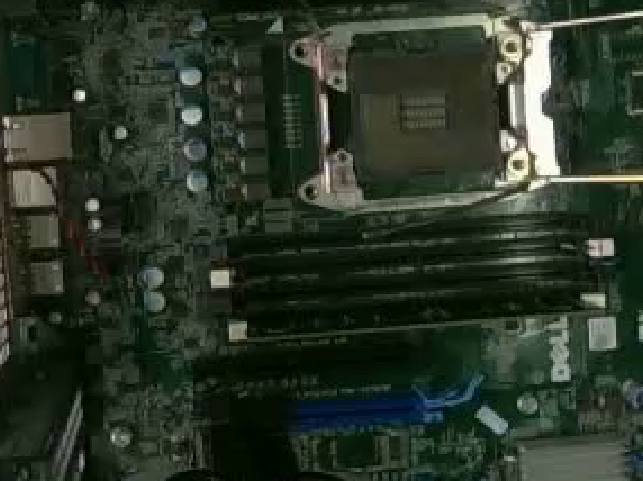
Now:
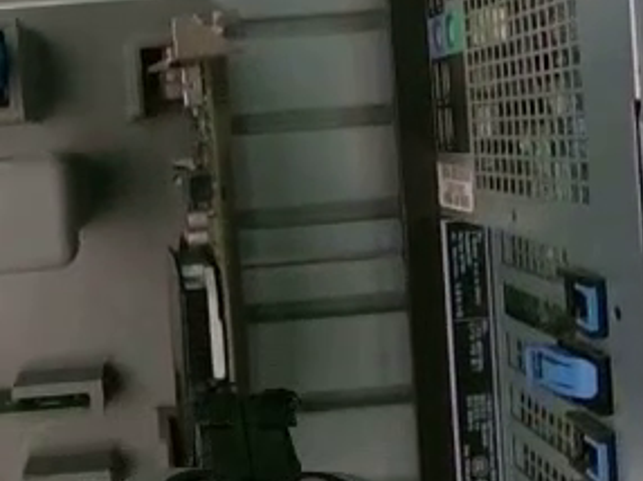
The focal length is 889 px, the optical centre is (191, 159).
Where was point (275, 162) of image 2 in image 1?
out of view
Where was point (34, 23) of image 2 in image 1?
out of view
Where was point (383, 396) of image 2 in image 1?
out of view
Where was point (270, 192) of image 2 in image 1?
out of view
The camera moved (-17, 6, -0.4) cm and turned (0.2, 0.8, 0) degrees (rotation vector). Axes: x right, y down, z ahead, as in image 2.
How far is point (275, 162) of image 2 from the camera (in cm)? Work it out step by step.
Match in image 1: out of view, so can't triangulate
Depth by eye ≈ 36.9 cm
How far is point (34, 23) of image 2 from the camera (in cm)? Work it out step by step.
Match in image 1: out of view, so can't triangulate
Depth by eye ≈ 35.9 cm
